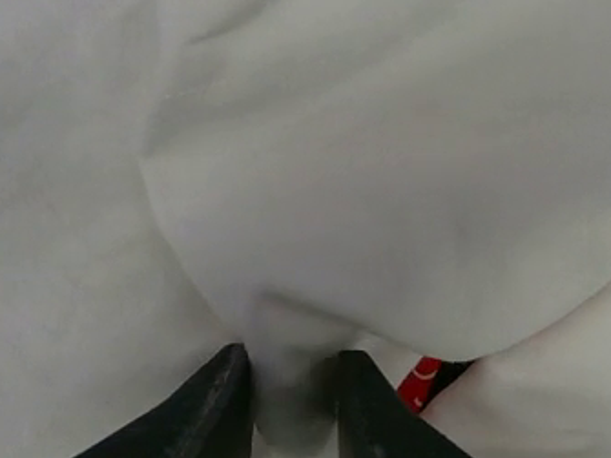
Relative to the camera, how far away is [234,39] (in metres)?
0.137

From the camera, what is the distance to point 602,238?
6.01 inches

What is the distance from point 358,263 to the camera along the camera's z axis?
143 mm

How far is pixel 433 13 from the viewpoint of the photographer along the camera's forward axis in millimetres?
144

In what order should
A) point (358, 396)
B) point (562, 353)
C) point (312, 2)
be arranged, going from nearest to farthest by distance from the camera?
point (358, 396), point (312, 2), point (562, 353)

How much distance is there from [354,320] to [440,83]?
0.168ft

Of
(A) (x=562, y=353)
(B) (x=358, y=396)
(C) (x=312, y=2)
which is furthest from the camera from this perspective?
(A) (x=562, y=353)

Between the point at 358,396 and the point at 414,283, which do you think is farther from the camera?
the point at 414,283

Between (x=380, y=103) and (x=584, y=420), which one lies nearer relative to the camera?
(x=380, y=103)

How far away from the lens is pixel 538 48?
0.148 m

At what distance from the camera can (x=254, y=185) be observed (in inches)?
5.55

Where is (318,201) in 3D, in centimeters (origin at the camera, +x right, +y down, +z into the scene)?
(0.3, -0.5, 14.3)

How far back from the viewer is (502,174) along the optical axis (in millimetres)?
147

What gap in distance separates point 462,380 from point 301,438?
40 millimetres

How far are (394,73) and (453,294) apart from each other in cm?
4.6

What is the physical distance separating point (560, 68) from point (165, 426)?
0.108 metres

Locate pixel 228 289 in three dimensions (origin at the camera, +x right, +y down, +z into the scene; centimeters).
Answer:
(-1.5, 1.2, 14.2)

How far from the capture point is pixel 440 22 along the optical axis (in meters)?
0.144

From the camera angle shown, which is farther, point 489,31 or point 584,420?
point 584,420

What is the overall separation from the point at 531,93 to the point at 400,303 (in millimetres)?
51

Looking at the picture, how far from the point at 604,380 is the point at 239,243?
0.092 metres

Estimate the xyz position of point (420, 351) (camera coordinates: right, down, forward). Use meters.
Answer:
(0.024, 0.026, 0.149)

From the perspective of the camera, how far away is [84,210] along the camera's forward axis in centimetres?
14.1
